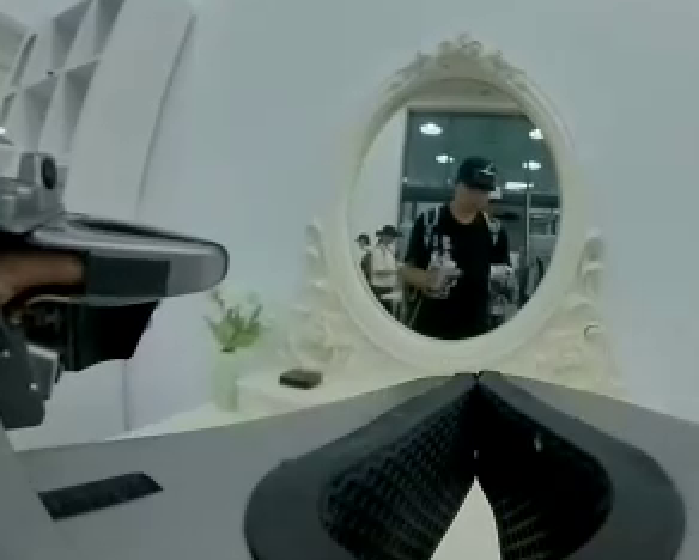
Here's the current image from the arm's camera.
distance from camera to the surface at (666, 245)?
(A) 90.2 cm
(B) 51.1 cm
B
How much distance separates the camera from the surface at (551, 333)?
(A) 27.5 cm
(B) 60.0 cm
B
Would the surface at (221, 209) be farther from the viewpoint than the surface at (412, 195)?
(A) Yes
(B) No
A
How much distance separates the camera from the surface at (207, 372)?
(A) 95.2 cm
(B) 194.1 cm
A
